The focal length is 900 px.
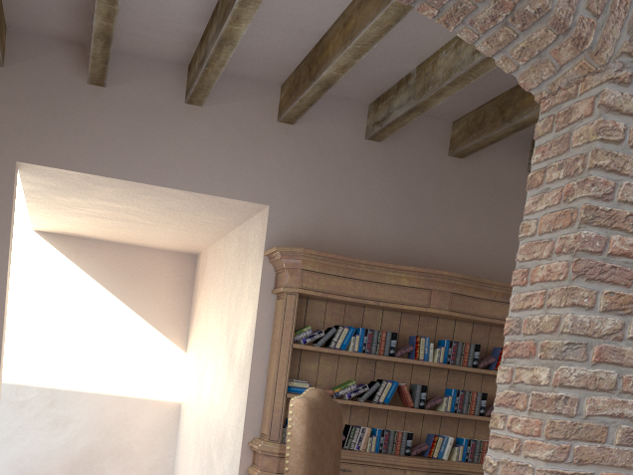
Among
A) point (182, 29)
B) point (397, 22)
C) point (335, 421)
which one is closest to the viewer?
point (397, 22)

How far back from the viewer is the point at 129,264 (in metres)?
8.17

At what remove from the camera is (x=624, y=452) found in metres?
2.74

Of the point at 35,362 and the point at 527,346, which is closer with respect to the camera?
the point at 527,346

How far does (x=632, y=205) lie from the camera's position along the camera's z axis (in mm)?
2824

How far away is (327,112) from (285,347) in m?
1.41

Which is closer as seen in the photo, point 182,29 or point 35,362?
point 182,29

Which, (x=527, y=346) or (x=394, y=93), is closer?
(x=527, y=346)

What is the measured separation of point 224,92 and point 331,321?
1412 mm

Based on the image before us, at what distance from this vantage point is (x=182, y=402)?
26.4 feet

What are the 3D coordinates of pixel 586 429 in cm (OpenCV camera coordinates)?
(82, 56, 271)

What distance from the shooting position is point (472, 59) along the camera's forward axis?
4.36 metres

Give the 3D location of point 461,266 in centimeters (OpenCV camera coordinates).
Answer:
(90, 18, 583)

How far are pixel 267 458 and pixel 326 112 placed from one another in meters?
2.05

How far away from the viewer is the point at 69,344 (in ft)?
26.1

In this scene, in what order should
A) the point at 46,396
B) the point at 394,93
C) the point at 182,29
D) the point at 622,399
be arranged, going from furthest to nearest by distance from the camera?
the point at 46,396
the point at 394,93
the point at 182,29
the point at 622,399

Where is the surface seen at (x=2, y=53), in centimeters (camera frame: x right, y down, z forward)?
(-163, -91, 511)

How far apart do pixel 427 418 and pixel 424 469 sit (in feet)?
1.43

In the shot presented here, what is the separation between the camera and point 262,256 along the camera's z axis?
18.1 ft

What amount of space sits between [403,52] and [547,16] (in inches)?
82.1

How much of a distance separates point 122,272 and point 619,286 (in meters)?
5.96

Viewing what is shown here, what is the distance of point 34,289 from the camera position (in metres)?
7.92

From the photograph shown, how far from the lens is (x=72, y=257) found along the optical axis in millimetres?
8045
